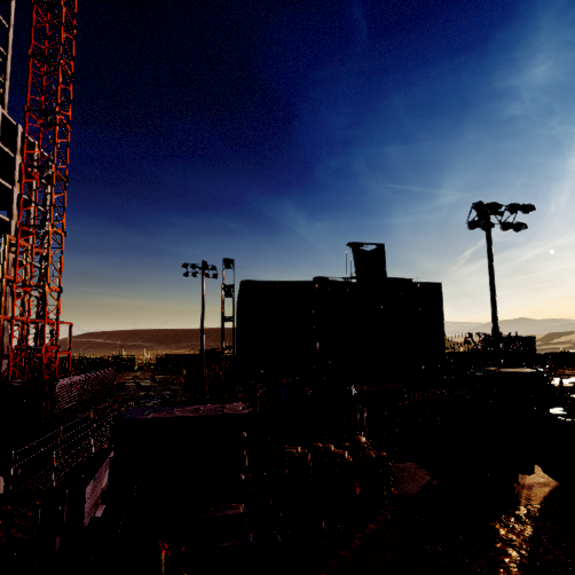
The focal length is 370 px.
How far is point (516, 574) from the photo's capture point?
812cm

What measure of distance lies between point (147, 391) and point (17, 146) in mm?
33991

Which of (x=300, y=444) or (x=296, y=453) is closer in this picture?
(x=296, y=453)

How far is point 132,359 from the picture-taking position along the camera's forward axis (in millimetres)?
62865

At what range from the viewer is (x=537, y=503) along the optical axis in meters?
11.5

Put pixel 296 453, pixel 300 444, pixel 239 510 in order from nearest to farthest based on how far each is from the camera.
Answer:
pixel 239 510 → pixel 296 453 → pixel 300 444

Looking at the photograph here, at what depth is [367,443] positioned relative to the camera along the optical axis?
14.0 metres

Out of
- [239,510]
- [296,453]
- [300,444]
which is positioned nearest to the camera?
[239,510]

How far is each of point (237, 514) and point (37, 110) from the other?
36261 millimetres

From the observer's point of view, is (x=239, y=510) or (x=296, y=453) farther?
(x=296, y=453)

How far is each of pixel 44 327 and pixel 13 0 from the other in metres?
51.4

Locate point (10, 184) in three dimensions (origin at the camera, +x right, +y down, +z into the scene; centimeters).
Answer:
(-3296, -1211, 4475)

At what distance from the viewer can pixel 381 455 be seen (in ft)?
40.9

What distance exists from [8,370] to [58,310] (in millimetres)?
5832

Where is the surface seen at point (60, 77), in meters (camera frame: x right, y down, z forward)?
(-19.54, -18.02, 32.51)

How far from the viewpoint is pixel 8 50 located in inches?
2005

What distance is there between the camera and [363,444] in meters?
13.7

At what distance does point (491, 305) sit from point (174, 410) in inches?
554

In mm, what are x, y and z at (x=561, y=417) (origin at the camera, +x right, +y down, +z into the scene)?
(8683, 4134, 11307)

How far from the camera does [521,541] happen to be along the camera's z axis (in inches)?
372

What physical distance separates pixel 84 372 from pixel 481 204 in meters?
37.9

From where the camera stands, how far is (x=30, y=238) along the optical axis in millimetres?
48169
